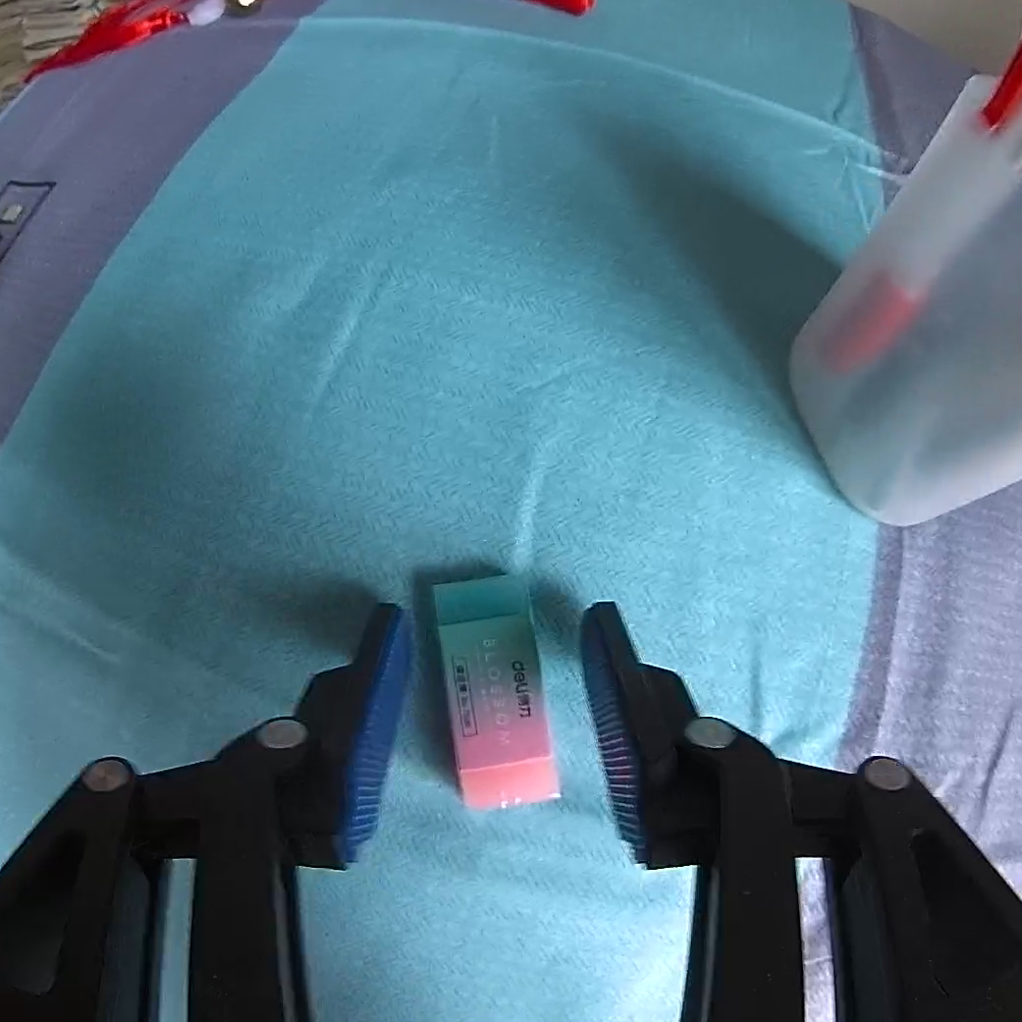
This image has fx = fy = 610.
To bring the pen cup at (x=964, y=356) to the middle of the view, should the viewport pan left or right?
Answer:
right
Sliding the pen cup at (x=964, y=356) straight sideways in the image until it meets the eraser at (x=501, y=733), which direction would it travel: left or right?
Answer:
left
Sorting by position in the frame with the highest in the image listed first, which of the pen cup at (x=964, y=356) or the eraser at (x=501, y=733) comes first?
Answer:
the pen cup
